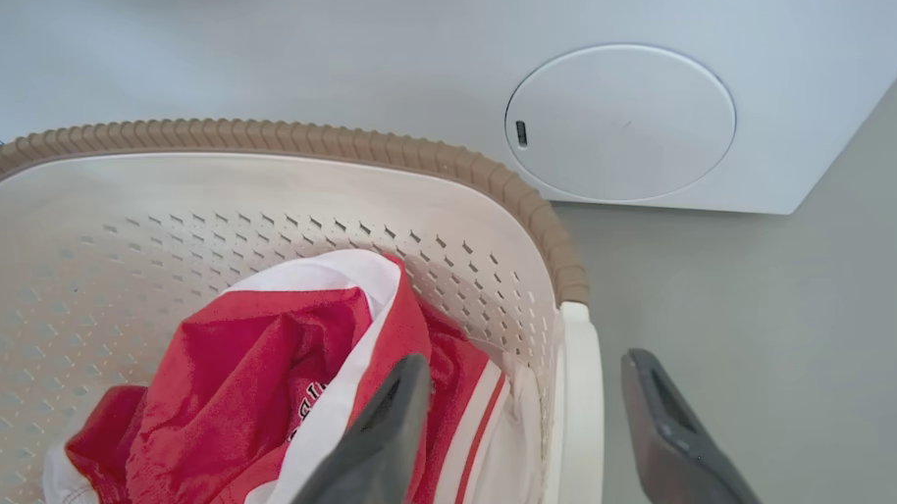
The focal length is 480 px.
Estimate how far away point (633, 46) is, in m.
0.196
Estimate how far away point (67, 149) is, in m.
0.197
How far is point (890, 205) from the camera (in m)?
0.289
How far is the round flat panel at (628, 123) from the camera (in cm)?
23.3
